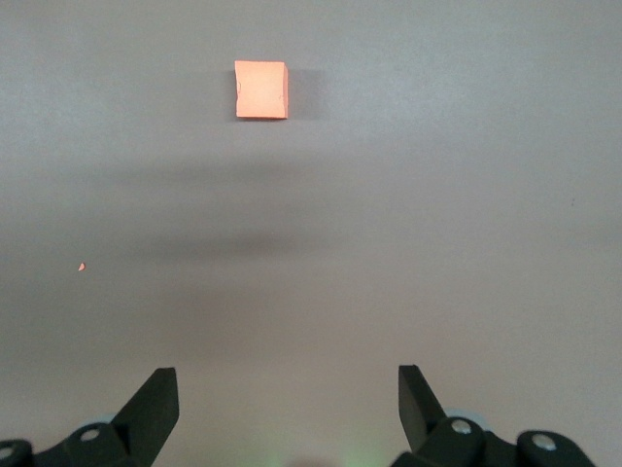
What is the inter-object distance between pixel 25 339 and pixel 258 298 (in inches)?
15.44

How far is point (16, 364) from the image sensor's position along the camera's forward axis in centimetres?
62.0

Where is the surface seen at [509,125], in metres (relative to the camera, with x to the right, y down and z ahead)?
(0.265, -0.147, 0.503)

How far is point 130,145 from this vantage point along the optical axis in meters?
0.523

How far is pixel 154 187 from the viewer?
538 mm

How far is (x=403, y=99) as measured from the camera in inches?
19.62

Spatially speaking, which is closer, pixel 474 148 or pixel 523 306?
pixel 474 148

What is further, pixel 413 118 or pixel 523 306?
pixel 523 306

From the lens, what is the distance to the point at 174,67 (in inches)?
19.49

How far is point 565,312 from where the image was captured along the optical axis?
0.573m

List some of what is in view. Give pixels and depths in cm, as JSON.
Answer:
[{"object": "orange block", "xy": [262, 89], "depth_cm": 45.4}]

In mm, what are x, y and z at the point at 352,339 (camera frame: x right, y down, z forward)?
(61, 164, 594)

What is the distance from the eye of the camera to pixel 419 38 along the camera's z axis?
0.478 meters

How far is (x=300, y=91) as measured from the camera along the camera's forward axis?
0.500 metres

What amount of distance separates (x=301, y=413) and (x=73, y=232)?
46.4cm

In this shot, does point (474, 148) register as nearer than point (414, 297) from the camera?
Yes

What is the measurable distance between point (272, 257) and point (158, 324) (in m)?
0.217

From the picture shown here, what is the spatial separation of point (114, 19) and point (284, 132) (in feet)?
0.853
